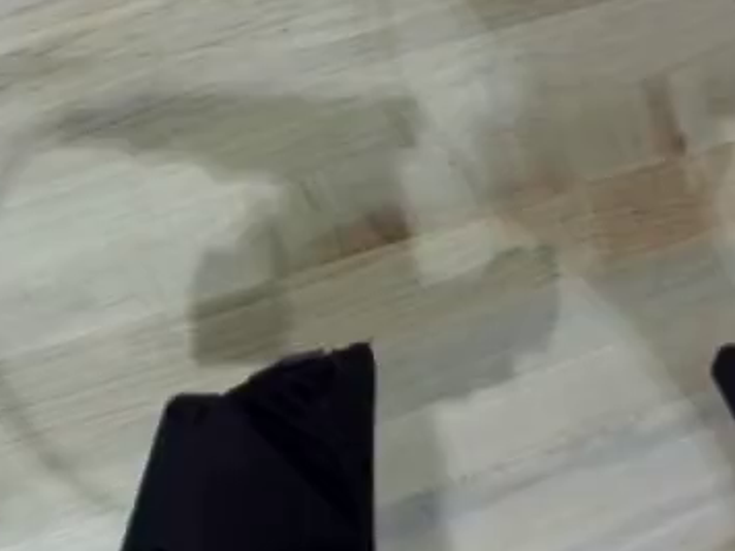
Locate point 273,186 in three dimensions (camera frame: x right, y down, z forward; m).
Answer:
(-0.048, -0.045, 0.385)

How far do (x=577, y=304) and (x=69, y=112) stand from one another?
0.925 ft

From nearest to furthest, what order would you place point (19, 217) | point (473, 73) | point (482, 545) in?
point (19, 217) < point (473, 73) < point (482, 545)

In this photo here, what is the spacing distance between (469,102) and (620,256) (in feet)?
0.40

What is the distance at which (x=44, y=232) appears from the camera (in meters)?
0.37

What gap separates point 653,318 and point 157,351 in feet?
0.90

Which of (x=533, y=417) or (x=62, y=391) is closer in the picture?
(x=62, y=391)

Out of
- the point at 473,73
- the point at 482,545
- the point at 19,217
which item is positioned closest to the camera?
the point at 19,217

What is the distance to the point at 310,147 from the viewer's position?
15.23 inches

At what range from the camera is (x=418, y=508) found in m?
0.41

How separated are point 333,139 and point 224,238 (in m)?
0.07

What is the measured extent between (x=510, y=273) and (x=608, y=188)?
0.07 m

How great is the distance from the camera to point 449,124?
1.305ft

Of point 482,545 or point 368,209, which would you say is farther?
point 482,545

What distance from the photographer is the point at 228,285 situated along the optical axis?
38.6cm

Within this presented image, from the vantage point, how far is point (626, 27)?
409mm

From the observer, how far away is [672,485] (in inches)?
17.33

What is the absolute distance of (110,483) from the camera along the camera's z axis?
0.39 metres

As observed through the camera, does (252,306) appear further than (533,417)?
No

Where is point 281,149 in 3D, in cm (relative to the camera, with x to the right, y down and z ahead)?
(-4.3, -6.4, 38.4)

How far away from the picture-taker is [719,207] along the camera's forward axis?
42.8 cm

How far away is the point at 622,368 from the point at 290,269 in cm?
19.8

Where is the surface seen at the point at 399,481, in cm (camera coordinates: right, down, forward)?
(1.8, 11.4, 41.0)
